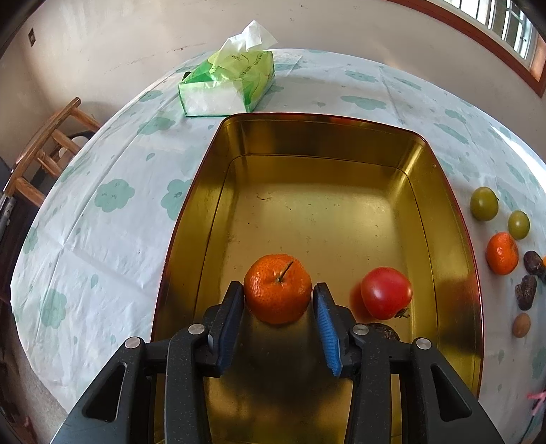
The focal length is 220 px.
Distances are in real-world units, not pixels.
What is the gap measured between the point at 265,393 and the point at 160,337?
7.3cm

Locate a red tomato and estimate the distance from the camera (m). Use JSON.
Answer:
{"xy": [386, 292], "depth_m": 0.108}

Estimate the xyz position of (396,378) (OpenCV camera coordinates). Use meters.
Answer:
(0.083, 0.104, 0.101)

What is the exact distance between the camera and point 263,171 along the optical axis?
0.628ft

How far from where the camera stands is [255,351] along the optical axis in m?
0.12

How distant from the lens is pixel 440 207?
5.10 inches

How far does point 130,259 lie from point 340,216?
0.18m

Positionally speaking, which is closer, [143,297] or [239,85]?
[143,297]

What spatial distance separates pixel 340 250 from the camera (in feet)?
0.50

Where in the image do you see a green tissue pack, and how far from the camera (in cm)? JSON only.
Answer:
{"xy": [228, 85], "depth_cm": 21.3}

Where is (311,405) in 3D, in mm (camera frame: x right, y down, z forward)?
(23, 113, 97)

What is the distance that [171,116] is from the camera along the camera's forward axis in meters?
0.27

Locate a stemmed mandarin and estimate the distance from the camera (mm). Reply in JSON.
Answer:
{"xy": [278, 287], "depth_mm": 106}

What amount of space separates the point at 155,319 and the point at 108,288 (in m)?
0.10

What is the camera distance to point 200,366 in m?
0.06

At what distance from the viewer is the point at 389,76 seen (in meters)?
0.34

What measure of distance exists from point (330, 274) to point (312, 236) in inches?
1.23

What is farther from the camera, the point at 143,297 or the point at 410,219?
the point at 410,219

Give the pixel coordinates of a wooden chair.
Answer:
[45,150]

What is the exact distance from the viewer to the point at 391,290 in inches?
4.26

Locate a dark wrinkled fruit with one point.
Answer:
(384, 331)

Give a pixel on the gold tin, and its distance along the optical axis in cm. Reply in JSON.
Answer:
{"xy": [311, 140], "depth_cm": 18.0}

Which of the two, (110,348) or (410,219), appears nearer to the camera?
(110,348)
